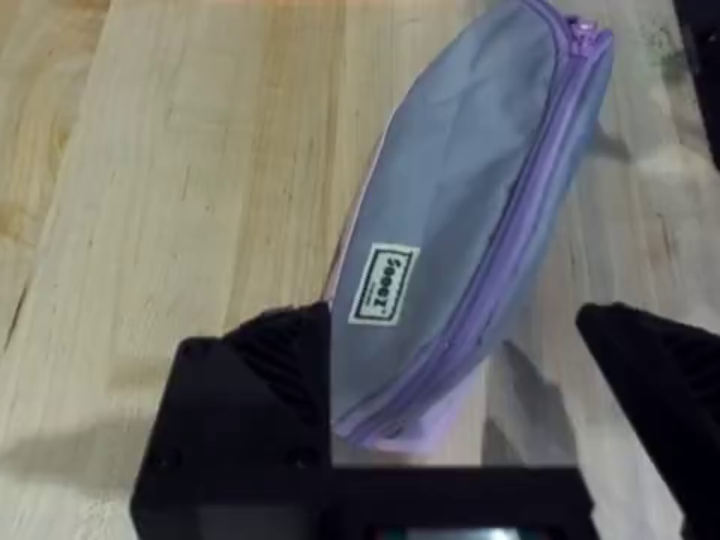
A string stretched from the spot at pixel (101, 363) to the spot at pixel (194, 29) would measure 200 mm.
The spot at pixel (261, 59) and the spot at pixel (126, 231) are 132 mm apart.
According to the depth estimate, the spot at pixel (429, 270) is 218 mm from the camera.
